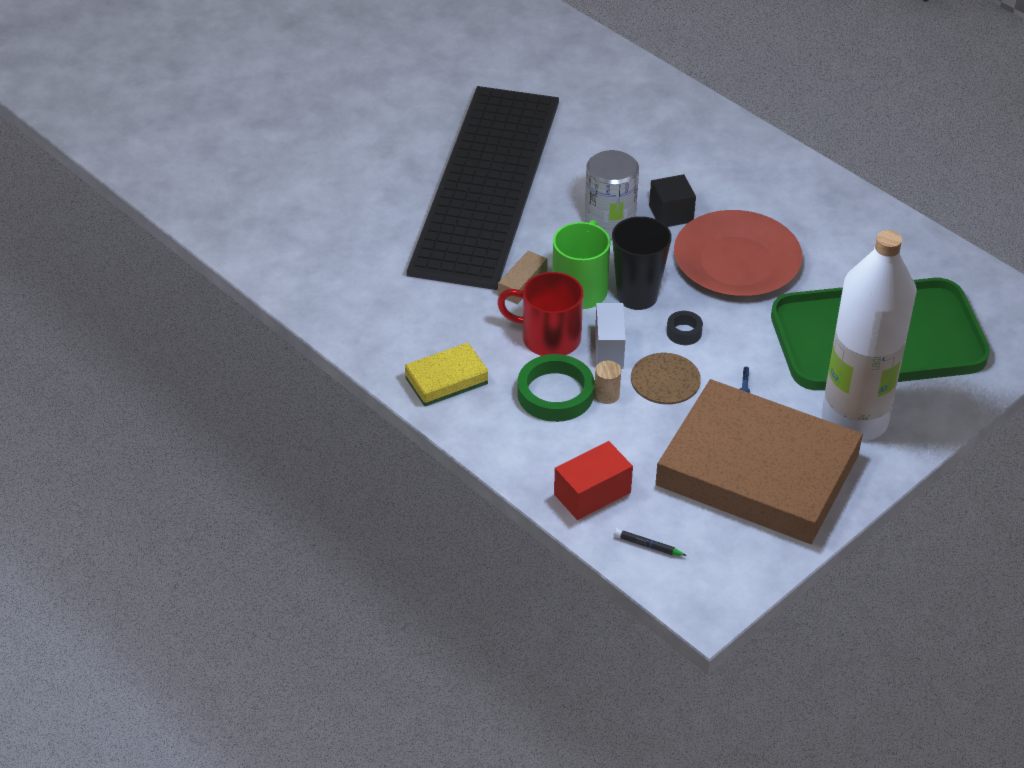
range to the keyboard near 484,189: 9.4 ft
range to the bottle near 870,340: 7.9 ft
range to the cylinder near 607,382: 8.4 ft
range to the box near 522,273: 8.9 ft
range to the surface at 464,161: 9.5 ft
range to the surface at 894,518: 11.0 ft
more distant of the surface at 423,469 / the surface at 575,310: the surface at 423,469
